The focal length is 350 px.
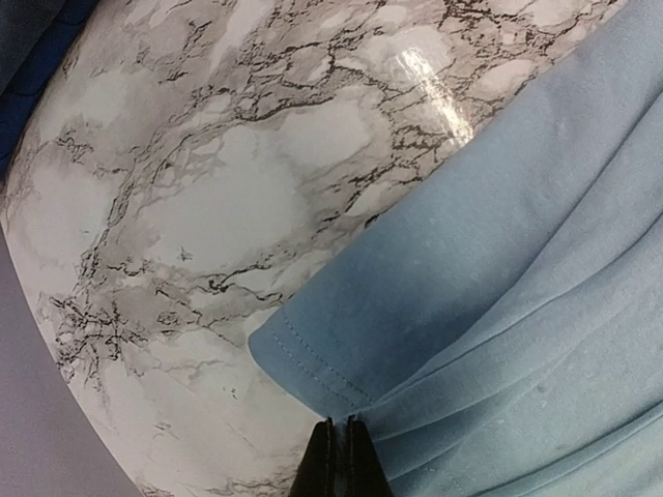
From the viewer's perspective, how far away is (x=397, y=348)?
0.124m

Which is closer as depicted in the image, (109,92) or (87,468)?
(109,92)

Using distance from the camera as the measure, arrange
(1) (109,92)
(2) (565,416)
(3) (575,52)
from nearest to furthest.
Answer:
(3) (575,52), (2) (565,416), (1) (109,92)

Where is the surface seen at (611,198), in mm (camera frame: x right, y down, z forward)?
(97, -20, 97)

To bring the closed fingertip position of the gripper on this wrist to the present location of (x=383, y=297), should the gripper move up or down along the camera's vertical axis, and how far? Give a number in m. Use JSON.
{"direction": "up", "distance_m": 0.038}

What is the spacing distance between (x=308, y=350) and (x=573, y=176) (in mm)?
118

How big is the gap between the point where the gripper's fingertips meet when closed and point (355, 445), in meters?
0.019

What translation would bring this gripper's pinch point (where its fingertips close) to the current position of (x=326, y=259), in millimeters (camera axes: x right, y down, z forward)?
(-5, -52, 33)

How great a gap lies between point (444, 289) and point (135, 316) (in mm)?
147

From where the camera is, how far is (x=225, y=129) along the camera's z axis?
5.02 inches

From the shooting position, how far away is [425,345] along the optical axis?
0.122m

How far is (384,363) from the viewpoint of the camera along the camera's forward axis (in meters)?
0.125

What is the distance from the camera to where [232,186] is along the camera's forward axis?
13.1 centimetres

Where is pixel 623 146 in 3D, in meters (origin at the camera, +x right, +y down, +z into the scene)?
(0.103, -0.039, 0.093)

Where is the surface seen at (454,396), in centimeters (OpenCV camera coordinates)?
(4.4, 5.3, 11.9)

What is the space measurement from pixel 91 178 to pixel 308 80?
12.7 cm

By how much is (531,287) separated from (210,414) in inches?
6.10

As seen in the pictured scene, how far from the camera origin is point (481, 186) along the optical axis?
0.108 metres

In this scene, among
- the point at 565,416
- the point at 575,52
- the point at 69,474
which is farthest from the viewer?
the point at 69,474

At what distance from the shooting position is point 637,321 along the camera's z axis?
100 mm

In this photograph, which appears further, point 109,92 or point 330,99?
point 109,92

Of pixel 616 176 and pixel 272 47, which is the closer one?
pixel 616 176

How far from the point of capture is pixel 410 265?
11.9cm

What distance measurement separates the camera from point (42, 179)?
16.4 cm

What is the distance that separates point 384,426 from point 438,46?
0.136m

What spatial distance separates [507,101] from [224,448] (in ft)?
0.659

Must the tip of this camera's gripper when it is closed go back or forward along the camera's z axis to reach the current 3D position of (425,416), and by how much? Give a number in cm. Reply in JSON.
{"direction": "forward", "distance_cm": 2.6}
